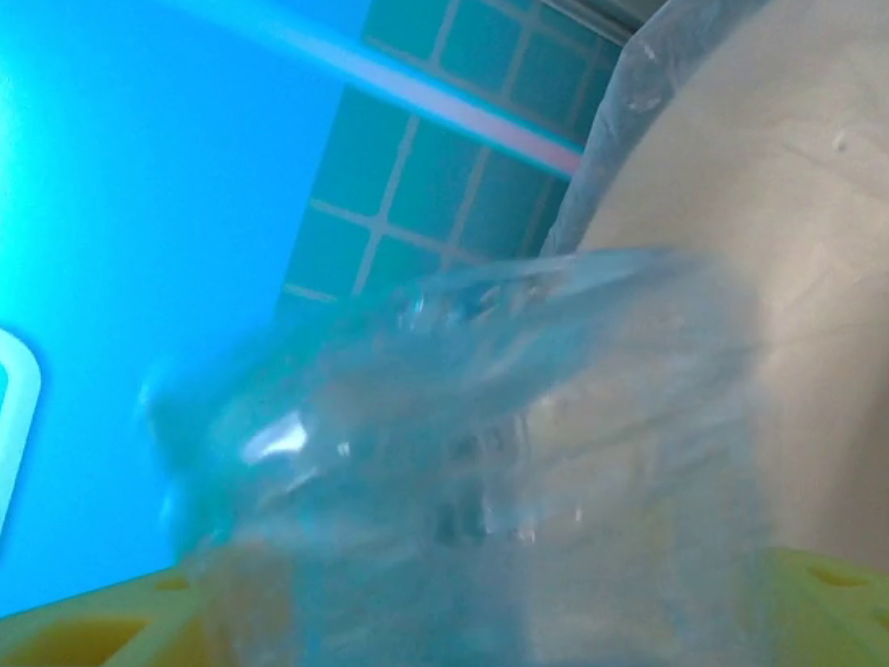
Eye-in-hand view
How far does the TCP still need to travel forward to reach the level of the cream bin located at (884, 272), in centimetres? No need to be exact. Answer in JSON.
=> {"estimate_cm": 20}
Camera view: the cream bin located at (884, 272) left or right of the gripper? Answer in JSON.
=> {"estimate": "right"}
